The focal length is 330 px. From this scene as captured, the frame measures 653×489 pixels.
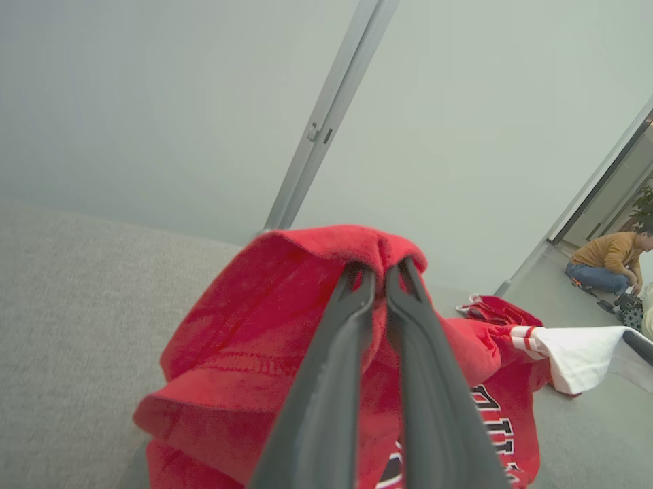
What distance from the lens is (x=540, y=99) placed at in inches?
30.63

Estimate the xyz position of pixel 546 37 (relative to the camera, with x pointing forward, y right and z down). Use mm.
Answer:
(681, 506, -482)

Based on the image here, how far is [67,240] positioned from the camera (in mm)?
275

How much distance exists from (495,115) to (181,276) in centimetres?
80.5

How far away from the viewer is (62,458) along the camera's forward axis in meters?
0.17

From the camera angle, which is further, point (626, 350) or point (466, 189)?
point (466, 189)

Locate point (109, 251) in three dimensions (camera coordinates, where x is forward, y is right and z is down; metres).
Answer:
(0.283, -0.173, 0.005)

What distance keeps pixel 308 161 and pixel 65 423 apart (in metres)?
0.61

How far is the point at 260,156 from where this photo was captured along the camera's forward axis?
0.67 meters

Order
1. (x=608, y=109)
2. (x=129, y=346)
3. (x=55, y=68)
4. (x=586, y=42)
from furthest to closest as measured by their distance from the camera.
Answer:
1. (x=608, y=109)
2. (x=586, y=42)
3. (x=55, y=68)
4. (x=129, y=346)

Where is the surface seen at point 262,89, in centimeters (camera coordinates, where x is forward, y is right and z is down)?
(59.8, -11.4, -27.8)

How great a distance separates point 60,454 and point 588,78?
1161 mm

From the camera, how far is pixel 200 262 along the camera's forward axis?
317mm

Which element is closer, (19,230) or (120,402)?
(120,402)

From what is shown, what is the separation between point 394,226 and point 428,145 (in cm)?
23.4

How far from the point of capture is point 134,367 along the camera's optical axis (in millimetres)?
215

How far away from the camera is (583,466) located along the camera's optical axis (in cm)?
30.8

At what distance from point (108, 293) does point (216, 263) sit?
0.09 metres

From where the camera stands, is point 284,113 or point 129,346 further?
point 284,113

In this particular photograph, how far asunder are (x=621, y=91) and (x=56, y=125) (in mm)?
1342

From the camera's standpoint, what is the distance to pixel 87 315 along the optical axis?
0.23 m

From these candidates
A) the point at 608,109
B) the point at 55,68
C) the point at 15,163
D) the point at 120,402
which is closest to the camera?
the point at 120,402

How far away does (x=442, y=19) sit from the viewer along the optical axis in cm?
60.7
